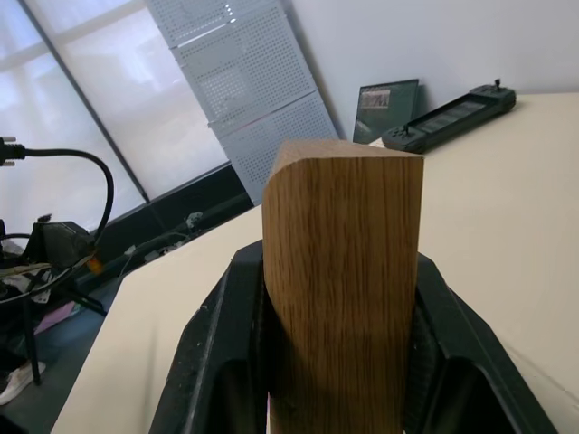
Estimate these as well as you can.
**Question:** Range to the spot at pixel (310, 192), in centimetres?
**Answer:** 6.0

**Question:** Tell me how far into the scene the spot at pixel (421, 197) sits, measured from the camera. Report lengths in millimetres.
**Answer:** 62

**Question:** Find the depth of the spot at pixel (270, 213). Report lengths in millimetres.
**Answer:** 64

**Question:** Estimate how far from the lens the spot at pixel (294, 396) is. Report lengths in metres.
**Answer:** 0.067

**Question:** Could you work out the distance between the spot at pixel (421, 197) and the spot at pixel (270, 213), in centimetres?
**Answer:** 2.7

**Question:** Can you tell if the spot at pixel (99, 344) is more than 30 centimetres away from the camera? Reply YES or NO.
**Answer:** YES

